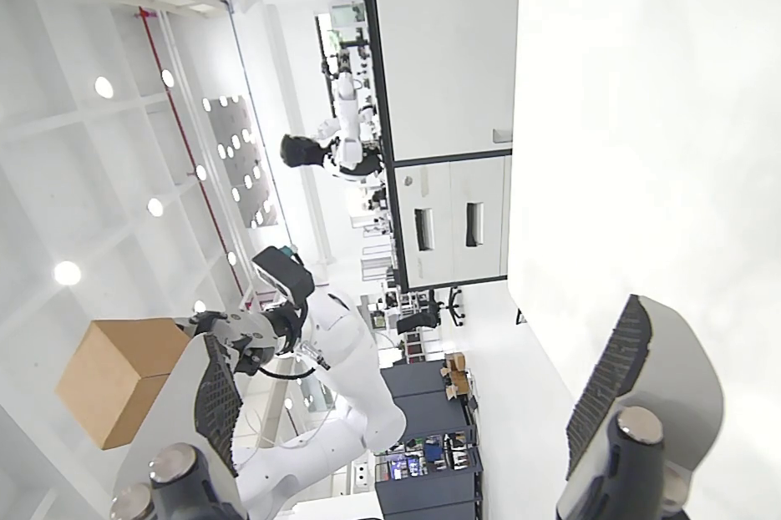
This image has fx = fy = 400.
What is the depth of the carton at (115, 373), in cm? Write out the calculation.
Actual size ≈ 11.0 cm
Edges: (83, 429), (147, 319)
Size in pixels = sqrt((147 - 83)^2 + (429 - 319)^2) = 127 px
Distance = focal length * actual size / size in pixels = 400 * 11.0 / 127 = 34.6 cm
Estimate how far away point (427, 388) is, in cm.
422.3
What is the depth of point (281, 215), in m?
5.919
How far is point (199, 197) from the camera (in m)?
5.556
